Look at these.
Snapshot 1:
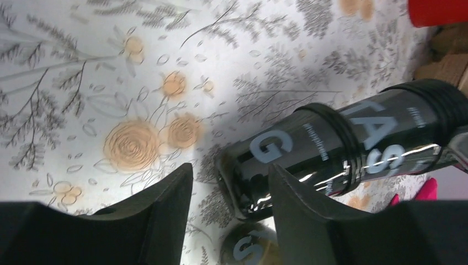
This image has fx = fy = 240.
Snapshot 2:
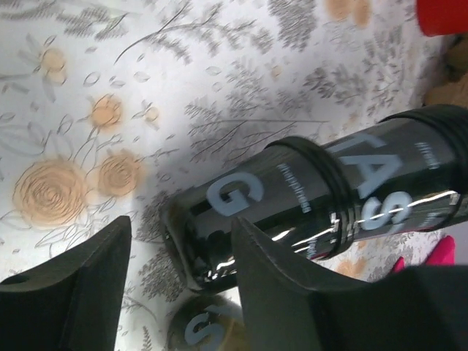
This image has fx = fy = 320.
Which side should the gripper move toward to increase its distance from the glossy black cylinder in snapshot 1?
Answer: Left.
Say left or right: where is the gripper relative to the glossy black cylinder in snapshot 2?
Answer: Left.
